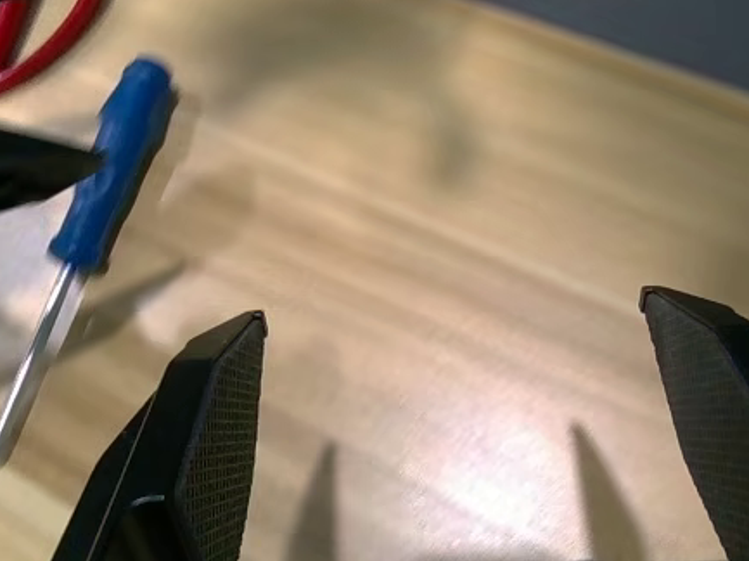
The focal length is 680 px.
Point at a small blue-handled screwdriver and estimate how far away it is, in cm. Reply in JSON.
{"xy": [137, 109], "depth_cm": 25.9}
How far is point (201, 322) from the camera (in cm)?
23.8
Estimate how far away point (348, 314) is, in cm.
23.8
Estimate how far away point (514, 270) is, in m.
0.242
